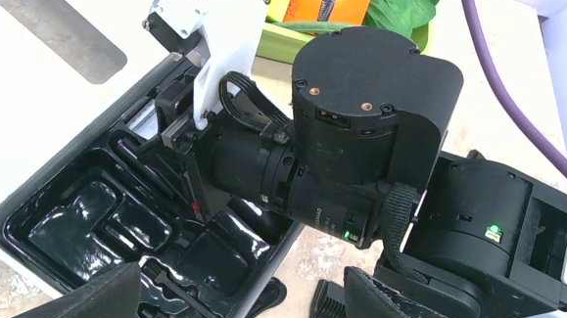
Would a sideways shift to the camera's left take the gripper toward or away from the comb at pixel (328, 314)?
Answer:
away from
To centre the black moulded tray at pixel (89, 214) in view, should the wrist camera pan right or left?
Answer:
left
